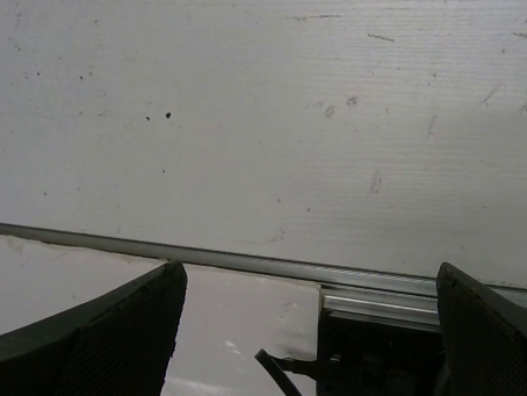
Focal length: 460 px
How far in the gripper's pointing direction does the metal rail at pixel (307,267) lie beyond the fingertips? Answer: approximately 9.0 cm
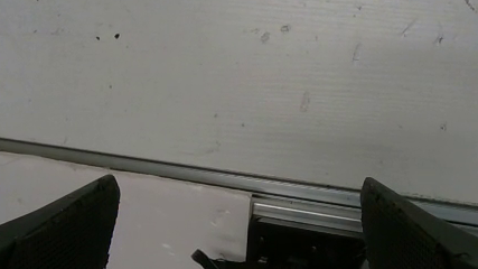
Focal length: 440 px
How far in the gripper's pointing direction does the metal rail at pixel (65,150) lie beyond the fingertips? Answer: approximately 14.3 cm
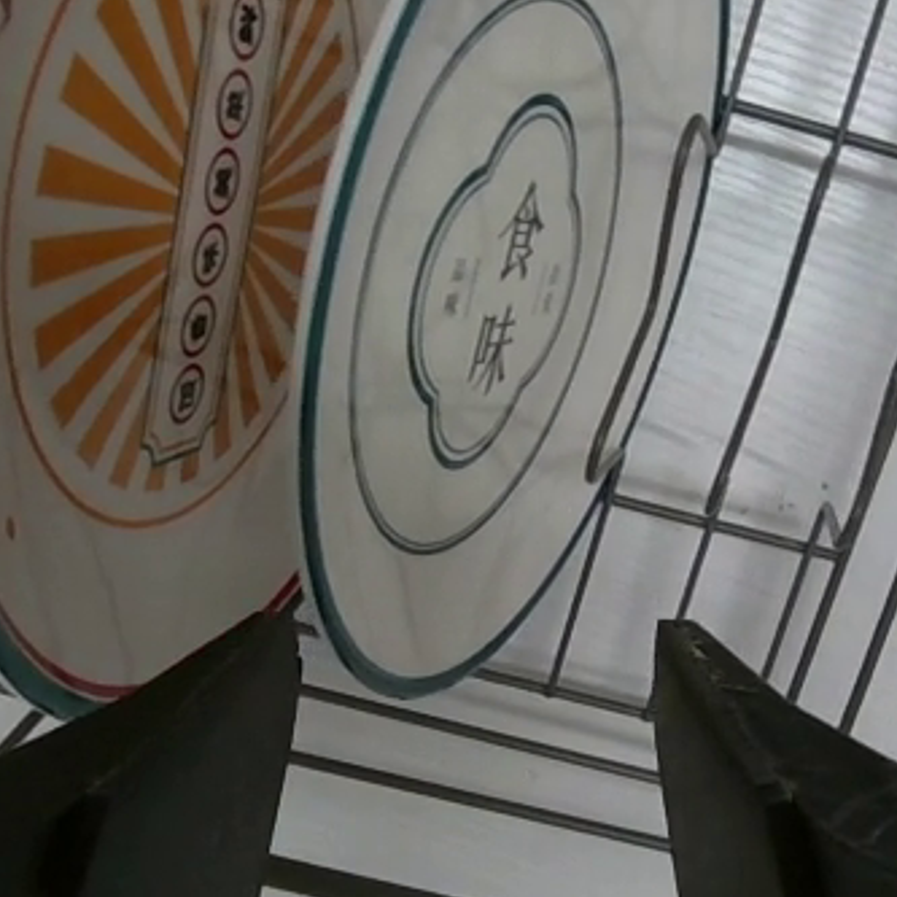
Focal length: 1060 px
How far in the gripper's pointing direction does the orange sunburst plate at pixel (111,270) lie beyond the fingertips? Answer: approximately 6.0 cm
